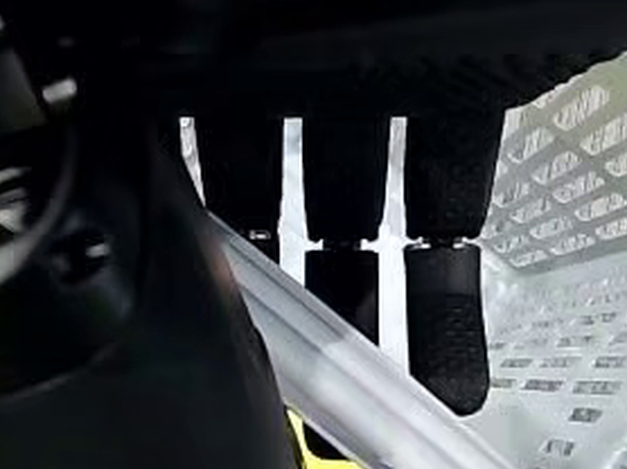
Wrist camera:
point <483, 377> z-depth (millimetres)	135
measured depth of point <346, 161> (millimetres)	116
estimated depth of point <357, 188> (millimetres)	120
point <280, 352> range from camera (millimetres)	100
point <429, 104> depth (from camera) (millimetres)	82
depth to point <231, 386> (millimetres)	73
point <578, 282> range from camera (millimetres)	371
measured distance point <357, 188> to point <346, 161> (millimetres)	6
